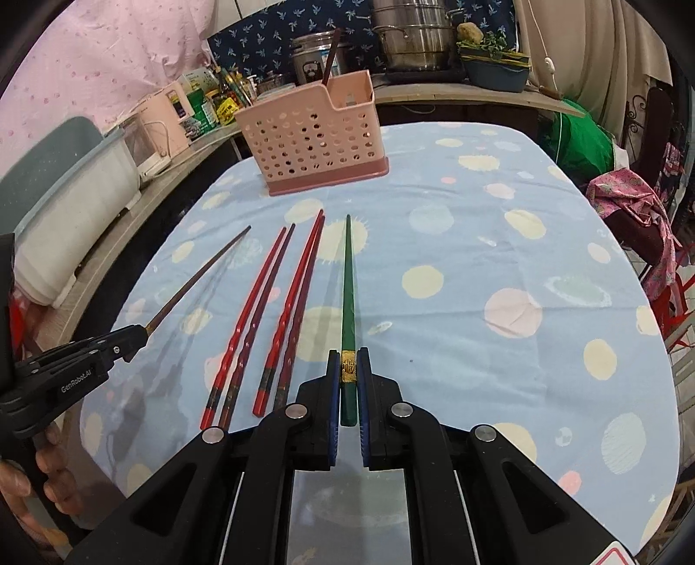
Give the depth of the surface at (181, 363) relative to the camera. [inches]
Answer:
The depth is 9.0 inches.
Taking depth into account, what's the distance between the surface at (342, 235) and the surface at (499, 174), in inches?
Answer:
Just about 9.1 inches.
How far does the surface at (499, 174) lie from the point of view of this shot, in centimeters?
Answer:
Estimated at 29.5 centimeters.
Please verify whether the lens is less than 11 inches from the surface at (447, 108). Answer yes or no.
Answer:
no
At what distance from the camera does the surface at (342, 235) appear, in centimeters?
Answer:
28.2 centimeters from the camera.
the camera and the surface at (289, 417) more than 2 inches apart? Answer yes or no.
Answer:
yes
